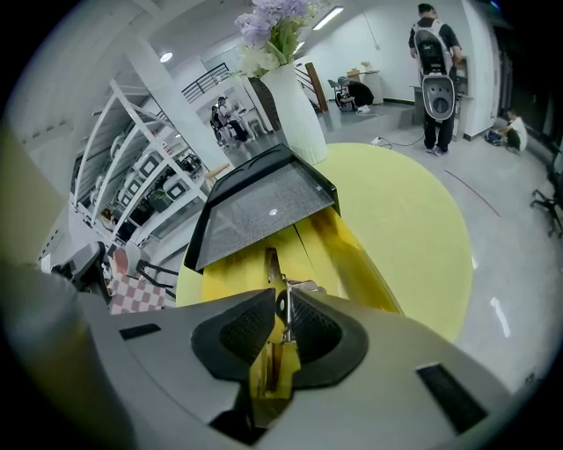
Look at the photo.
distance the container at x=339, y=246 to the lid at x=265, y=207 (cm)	10.9
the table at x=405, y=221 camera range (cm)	15.0
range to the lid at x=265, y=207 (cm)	17.5
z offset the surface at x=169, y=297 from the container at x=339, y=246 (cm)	103.2
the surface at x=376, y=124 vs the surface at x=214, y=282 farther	surface at x=376, y=124
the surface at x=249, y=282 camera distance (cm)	18.1
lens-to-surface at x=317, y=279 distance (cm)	14.9
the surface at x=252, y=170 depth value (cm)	26.1
